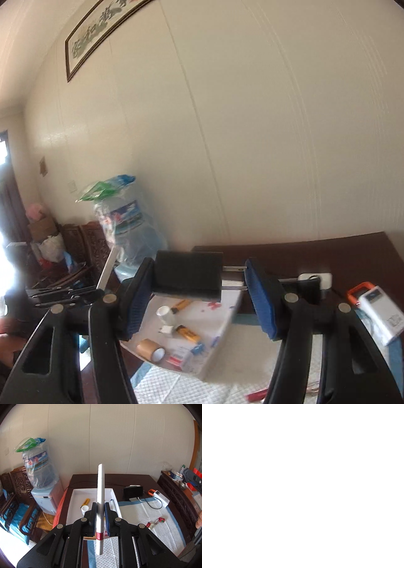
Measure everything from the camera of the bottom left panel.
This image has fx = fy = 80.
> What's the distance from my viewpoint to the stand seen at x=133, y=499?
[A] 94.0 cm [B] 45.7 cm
[B]
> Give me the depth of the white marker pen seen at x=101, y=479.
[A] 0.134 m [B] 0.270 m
[A]
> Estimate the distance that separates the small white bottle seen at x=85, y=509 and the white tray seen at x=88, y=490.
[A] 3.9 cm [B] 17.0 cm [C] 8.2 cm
[B]
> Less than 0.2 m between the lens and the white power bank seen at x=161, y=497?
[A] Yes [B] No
[B]
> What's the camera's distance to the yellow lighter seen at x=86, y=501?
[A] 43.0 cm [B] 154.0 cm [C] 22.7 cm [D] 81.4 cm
[A]
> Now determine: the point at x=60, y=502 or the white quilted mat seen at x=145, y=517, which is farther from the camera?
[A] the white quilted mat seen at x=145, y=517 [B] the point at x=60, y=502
[B]
